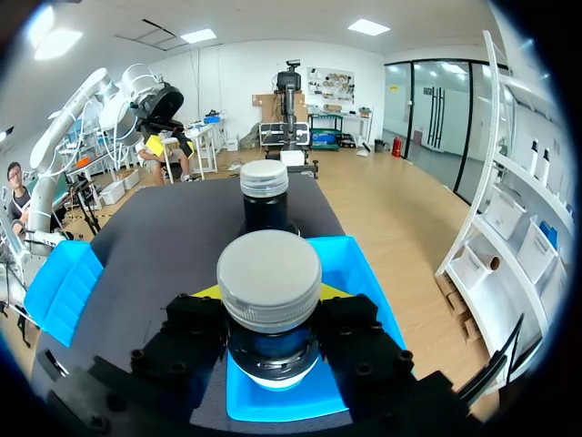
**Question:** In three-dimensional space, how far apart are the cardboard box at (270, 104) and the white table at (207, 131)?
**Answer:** approx. 180.5 centimeters

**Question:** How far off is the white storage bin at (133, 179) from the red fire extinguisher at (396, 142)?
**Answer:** approx. 514.2 centimeters

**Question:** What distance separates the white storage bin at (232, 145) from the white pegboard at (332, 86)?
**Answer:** approx. 258.6 centimeters

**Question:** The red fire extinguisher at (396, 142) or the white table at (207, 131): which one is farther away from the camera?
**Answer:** the red fire extinguisher

